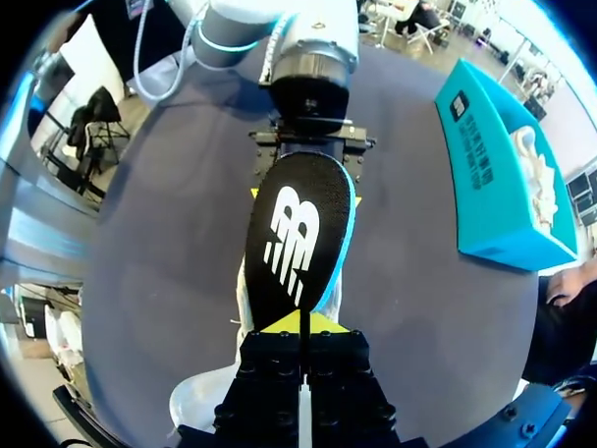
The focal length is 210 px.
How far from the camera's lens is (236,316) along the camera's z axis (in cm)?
22.0

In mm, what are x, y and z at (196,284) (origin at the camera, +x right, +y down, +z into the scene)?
(-130, 75, 232)

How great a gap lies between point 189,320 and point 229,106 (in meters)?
0.358

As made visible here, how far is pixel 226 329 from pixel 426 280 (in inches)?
10.40

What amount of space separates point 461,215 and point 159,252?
45.1 cm

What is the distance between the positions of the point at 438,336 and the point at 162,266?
395 millimetres

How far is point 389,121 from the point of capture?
31.1 cm

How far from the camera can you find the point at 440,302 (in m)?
0.219

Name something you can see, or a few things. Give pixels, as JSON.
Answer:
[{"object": "insole", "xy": [298, 239]}]

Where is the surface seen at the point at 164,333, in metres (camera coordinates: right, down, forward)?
(-0.187, 0.146, 0.210)

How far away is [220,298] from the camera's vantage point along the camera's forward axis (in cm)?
22.7

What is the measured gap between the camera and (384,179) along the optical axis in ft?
0.896

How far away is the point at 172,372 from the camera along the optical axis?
7.54 inches

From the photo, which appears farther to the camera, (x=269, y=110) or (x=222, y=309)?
(x=269, y=110)

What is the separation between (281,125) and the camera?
20.3 cm

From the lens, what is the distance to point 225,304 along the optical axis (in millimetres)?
225

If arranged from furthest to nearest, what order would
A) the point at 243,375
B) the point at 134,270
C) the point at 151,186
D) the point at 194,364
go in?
the point at 151,186
the point at 134,270
the point at 194,364
the point at 243,375

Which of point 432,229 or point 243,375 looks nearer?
point 243,375
